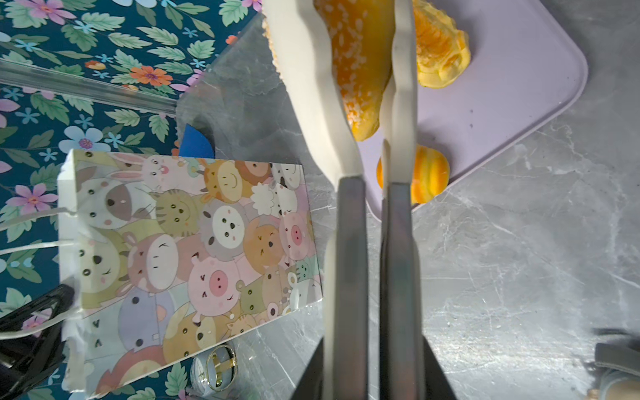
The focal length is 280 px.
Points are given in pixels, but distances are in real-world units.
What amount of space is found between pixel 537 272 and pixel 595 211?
72mm

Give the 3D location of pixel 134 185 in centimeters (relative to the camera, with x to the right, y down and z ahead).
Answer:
(-18.1, -1.5, 32.2)

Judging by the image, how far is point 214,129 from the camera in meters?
0.72

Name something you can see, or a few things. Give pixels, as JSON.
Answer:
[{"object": "sesame-speckled loaf", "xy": [355, 40]}]

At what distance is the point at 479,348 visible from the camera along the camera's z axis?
11.28 inches

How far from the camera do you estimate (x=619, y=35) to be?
0.631ft

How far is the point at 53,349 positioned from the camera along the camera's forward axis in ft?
1.16

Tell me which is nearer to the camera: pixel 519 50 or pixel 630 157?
pixel 630 157

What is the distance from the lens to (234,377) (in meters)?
0.66

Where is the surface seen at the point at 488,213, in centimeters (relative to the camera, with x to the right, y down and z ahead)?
(18.0, 1.3, 27.5)

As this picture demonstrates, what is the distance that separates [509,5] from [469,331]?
1.076 ft

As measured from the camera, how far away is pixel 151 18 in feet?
2.05

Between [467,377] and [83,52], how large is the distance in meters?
0.92

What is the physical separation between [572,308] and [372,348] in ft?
0.73

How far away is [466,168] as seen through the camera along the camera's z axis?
0.29 meters

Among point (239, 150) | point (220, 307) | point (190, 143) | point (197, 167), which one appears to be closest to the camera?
point (220, 307)

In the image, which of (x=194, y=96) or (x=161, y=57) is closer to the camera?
(x=161, y=57)

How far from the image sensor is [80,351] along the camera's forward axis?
280 millimetres
